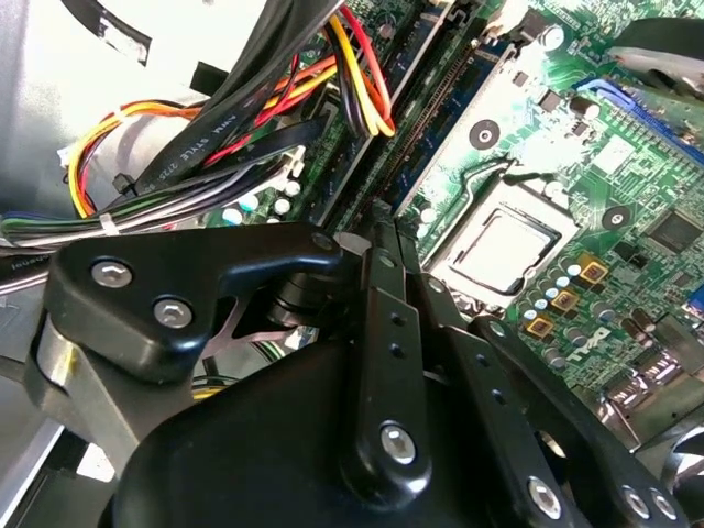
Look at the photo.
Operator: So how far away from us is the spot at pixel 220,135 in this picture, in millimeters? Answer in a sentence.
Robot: The camera sees the spot at pixel 220,135 at a depth of 107 millimeters.
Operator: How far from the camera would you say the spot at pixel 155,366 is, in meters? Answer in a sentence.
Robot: In this image, the depth of the spot at pixel 155,366 is roughly 0.067 meters.
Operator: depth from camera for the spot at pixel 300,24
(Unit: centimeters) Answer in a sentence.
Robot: The distance from the camera to the spot at pixel 300,24 is 8.5 centimeters.
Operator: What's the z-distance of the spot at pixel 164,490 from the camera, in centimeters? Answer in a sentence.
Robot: In this image, the depth of the spot at pixel 164,490 is roughly 5.1 centimeters.
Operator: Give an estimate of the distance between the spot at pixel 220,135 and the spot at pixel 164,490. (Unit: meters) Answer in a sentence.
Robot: The spot at pixel 220,135 and the spot at pixel 164,490 sit about 0.081 meters from each other.
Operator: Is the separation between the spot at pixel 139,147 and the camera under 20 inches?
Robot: Yes
